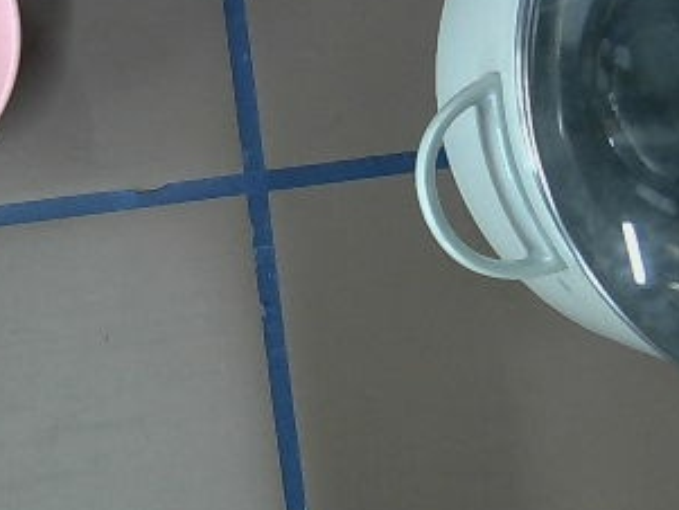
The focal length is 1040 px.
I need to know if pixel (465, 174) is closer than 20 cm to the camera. No
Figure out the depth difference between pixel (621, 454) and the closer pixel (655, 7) 8.0 cm
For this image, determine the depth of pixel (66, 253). 47.9 cm
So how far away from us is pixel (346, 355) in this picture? 49.8 cm
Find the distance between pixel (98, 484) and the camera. 49.3 cm
